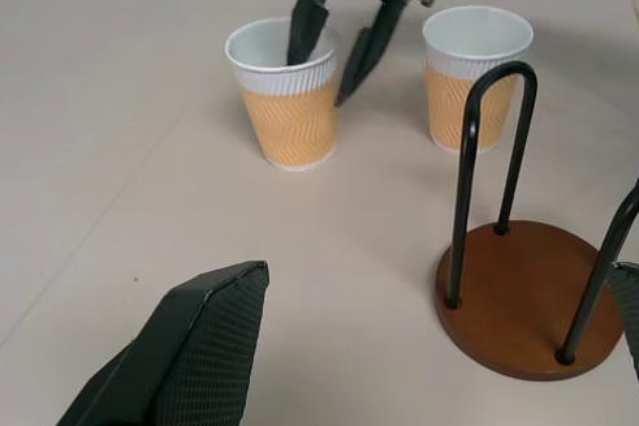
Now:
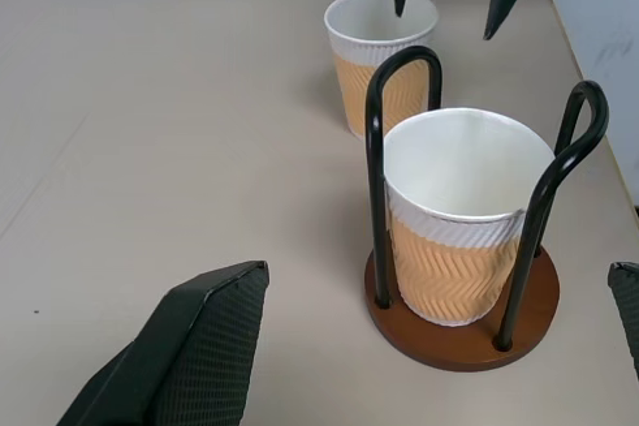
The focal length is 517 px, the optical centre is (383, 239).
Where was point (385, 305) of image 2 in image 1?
[453, 306]
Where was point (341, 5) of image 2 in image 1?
[441, 19]
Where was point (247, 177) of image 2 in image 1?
[333, 174]
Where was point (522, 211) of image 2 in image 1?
[603, 228]
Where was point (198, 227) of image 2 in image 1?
[284, 215]
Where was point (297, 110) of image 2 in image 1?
[384, 115]
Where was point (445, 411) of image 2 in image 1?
[503, 415]
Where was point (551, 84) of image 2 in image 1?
[637, 111]
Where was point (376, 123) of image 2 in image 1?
[473, 129]
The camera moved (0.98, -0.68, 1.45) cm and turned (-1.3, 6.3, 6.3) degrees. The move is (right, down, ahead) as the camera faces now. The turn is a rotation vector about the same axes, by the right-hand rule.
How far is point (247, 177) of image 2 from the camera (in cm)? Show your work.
In image 1: (333, 174)
Lens distortion: small
Without the rotation = (333, 174) rotated by (1.3, -6.3, -6.3) degrees = (267, 170)
Shift in x = 267 - 247 = 20 px
Pixels from centre = 267 - 383 = -116 px
Depth = (focal length × move right - pixels from centre × move ahead) / shift = (517 × 0.98 - (-116) × 1.45) / 20 = (506.66 - (-168.2)) / 20 = 674.86 / 20 = 33.7 cm
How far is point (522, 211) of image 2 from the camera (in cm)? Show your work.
In image 1: (603, 228)
Lens distortion: small
Without the rotation = (603, 228) rotated by (1.3, -6.3, -6.3) degrees = (536, 197)
Shift in x = 536 - 522 = 14 px
Pixels from centre = 536 - 383 = 153 px
Depth = (focal length × move right - pixels from centre × move ahead) / shift = (517 × 0.98 - 153 × 1.45) / 14 = (506.66 - 221.85) / 14 = 284.81 / 14 = 20.3 cm
